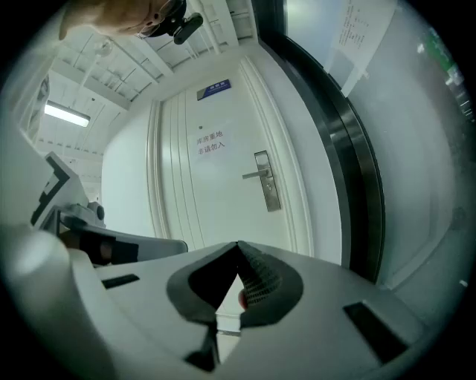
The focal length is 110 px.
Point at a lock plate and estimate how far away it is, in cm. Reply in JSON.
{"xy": [268, 185], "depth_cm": 57.5}
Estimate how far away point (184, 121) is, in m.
0.769
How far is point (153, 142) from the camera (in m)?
0.802
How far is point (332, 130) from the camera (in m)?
0.441
